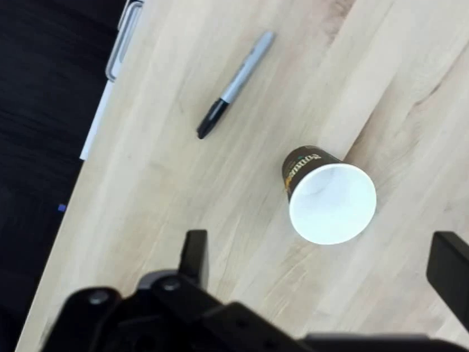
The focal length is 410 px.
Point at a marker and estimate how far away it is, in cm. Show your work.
Pixel: (236, 83)
Opposite edges: (198, 138), (273, 32)
Size in pixels = √((273 − 198)² + (138 − 32)²) = 130 px
Physical size ≈ 13.7 cm
Depth = focal length × physical size / size in pixels = 410 × 13.7 / 130 = 43.2 cm
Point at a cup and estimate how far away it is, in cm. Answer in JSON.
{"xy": [330, 198], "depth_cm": 48.3}
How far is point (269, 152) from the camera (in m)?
0.491
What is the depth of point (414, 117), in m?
0.495
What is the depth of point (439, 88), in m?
0.483
